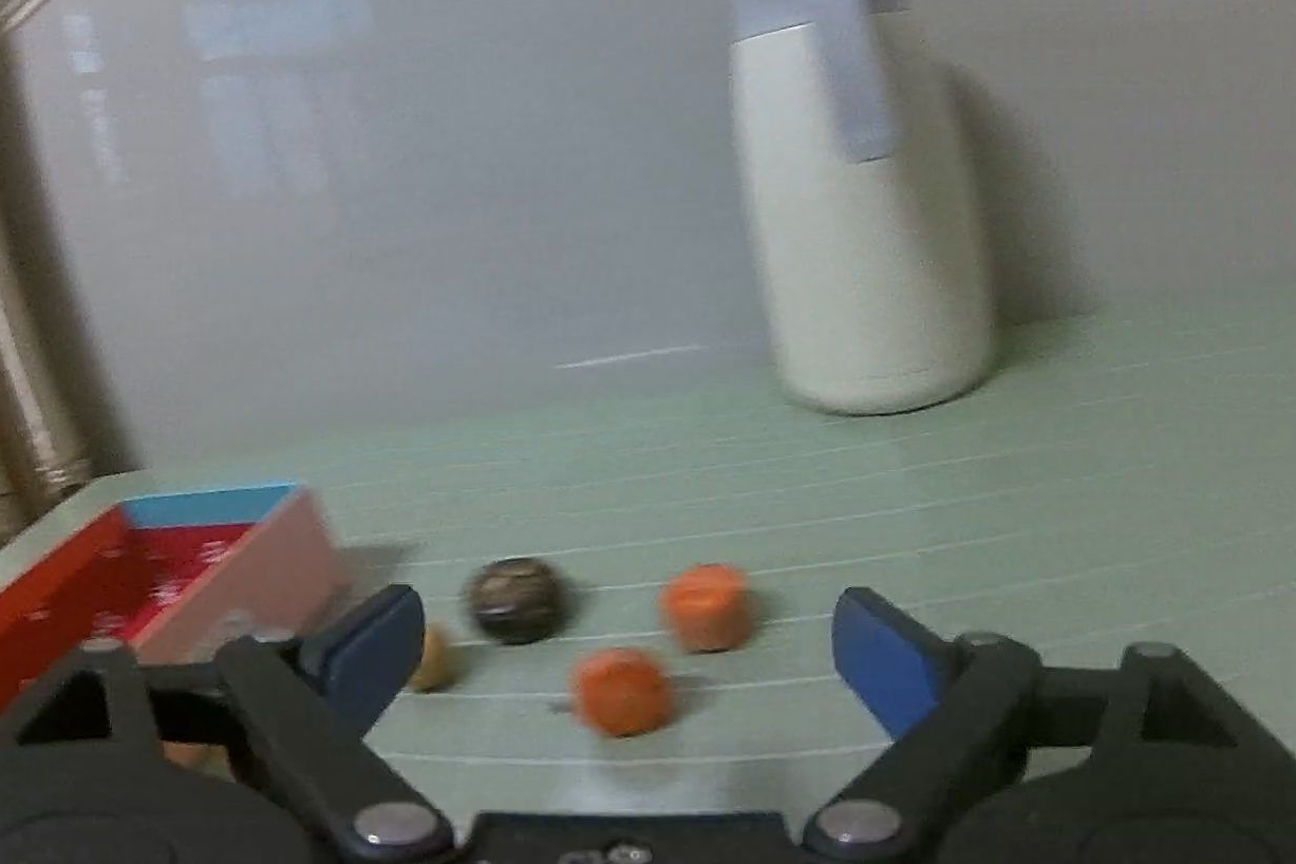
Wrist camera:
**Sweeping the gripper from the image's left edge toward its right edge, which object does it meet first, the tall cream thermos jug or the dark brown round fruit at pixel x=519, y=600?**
The dark brown round fruit.

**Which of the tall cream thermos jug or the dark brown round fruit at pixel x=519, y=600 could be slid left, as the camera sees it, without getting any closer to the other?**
The dark brown round fruit.

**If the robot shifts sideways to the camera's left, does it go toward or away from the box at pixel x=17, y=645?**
Toward.

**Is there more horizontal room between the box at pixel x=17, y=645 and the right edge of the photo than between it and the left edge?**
Yes.

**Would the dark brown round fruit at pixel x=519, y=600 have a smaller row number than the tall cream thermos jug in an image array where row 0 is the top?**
No.

